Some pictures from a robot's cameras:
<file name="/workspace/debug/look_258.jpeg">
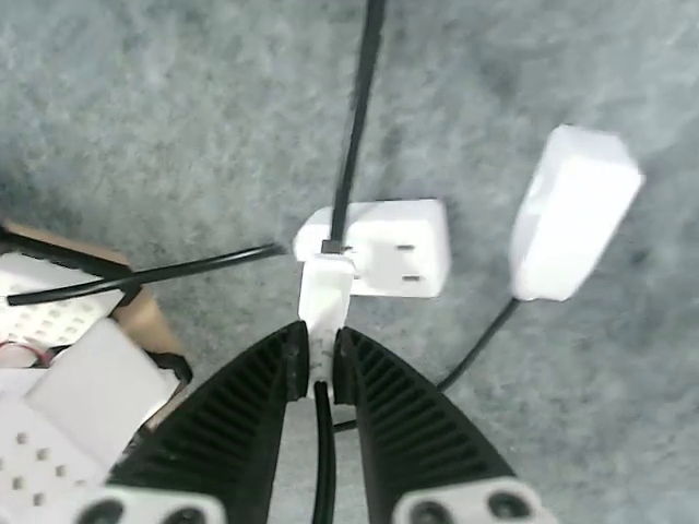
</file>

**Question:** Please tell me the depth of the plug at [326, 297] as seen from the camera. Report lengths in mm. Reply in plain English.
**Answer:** Around 133 millimeters.

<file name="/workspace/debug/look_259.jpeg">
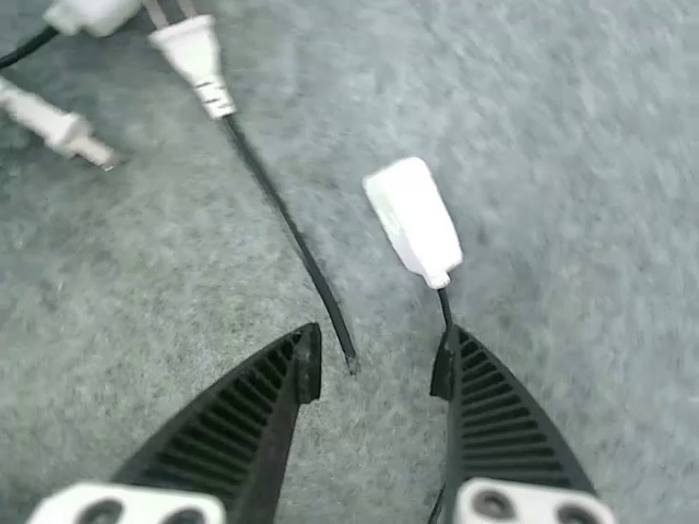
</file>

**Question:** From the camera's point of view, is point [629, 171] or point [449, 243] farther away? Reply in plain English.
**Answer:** It's point [629, 171].

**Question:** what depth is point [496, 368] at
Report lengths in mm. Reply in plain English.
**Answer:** Estimated at 110 millimeters.

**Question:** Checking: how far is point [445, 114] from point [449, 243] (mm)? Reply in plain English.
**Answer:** Looks like 68 millimeters.

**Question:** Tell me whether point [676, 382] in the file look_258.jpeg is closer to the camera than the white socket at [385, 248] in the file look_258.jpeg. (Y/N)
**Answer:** N

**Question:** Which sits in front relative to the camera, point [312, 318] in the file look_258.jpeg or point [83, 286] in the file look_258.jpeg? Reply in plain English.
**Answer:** Point [312, 318] in the file look_258.jpeg is in front.

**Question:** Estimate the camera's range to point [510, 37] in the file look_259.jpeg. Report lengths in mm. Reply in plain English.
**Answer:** I'd estimate 244 millimeters.

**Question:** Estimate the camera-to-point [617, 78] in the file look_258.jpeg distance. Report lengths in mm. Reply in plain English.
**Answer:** Around 147 millimeters.

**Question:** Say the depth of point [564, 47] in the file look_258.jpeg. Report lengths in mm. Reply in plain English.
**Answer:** I'd say 145 millimeters.

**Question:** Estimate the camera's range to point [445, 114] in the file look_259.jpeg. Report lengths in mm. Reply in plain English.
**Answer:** Depth: 237 millimeters.

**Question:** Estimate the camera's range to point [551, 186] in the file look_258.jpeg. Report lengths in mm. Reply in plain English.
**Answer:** Approximately 145 millimeters.

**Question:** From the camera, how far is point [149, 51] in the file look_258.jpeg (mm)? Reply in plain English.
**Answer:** That's 165 millimeters.

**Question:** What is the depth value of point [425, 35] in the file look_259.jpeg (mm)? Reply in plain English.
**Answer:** About 233 millimeters.

